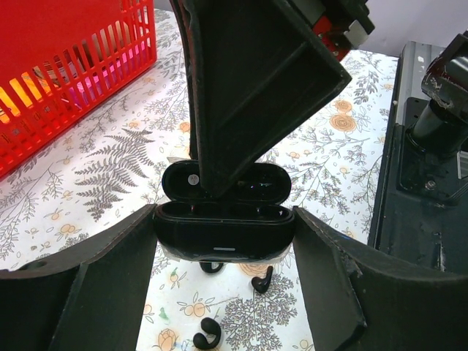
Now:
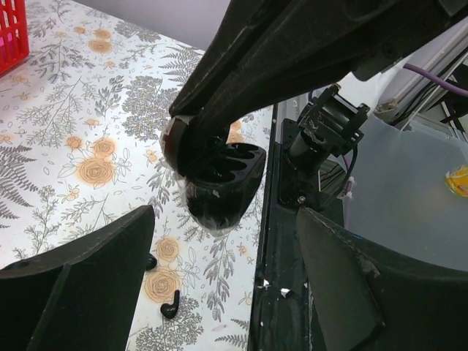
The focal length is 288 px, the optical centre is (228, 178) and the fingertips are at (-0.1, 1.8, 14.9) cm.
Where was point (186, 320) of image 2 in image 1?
[278, 299]
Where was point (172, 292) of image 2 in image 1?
[266, 268]
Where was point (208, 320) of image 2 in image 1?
[301, 304]
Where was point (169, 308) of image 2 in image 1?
[260, 282]
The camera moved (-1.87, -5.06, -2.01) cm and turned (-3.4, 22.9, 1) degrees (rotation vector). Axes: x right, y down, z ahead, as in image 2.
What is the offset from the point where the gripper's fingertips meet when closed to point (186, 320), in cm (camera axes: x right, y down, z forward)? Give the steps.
Match in image 1: (278, 299)
Lens distortion: small
Without the rotation = (278, 299) rotated by (3.4, -22.9, -1) degrees = (163, 280)
Shift in y = 280 - 320 = -40 px
Pixels from centre = 280 - 178 = 102 px
Depth = (focal length * move down - pixels from centre * move ahead) / shift = (288 * (-5.06) - 102 * (-2.01)) / (-40) = (-1457.28 - (-205.02)) / (-40) = -1252.26 / (-40) = 31.3 cm
Right of the camera ~ -4.7 cm
Down from the camera ~ 15.6 cm
Offset = (right, down, depth) - fingertips = (-4.7, 15.6, 31.3) - (-0.1, 1.8, 14.9) = (-4.6, 13.8, 16.4) cm
Would the fingertips close on that exact spot? no
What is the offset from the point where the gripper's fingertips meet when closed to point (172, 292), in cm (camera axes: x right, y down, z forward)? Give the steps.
Match in image 1: (266, 268)
Lens distortion: small
Without the rotation = (266, 268) rotated by (3.4, -22.9, -1) degrees = (151, 252)
Shift in y = 252 - 292 = -40 px
Pixels from centre = 252 - 178 = 74 px
Depth = (focal length * move down - pixels from centre * move ahead) / shift = (288 * (-5.06) - 74 * (-2.01)) / (-40) = (-1457.28 - (-148.74)) / (-40) = -1308.54 / (-40) = 32.7 cm
Right of the camera ~ -6.3 cm
Down from the camera ~ 13.2 cm
Offset = (right, down, depth) - fingertips = (-6.3, 13.2, 32.7) - (-0.1, 1.8, 14.9) = (-6.2, 11.4, 17.8) cm
Would the fingertips close on that exact spot? no
